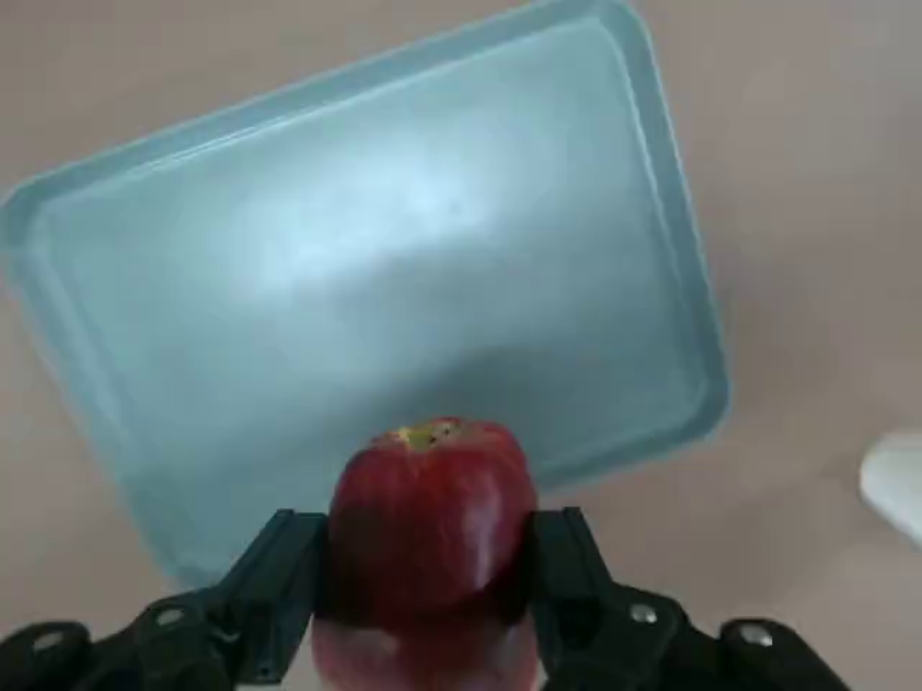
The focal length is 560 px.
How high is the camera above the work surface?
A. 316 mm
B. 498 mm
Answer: A.
